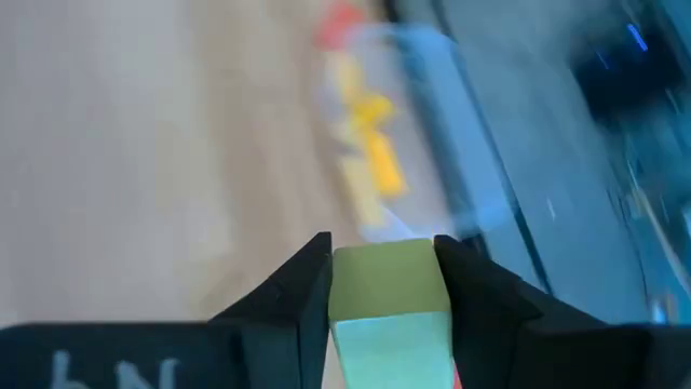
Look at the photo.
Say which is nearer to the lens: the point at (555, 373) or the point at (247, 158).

The point at (555, 373)

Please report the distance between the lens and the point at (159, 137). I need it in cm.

Around 28.2 centimeters

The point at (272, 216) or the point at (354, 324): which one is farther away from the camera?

The point at (272, 216)

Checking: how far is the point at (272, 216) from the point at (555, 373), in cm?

Around 28.1 centimeters

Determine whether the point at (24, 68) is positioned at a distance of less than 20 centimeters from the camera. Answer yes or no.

No

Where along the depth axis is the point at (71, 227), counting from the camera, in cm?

Around 24.1 centimeters

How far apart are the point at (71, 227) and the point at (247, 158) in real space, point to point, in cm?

Around 13.9 centimeters

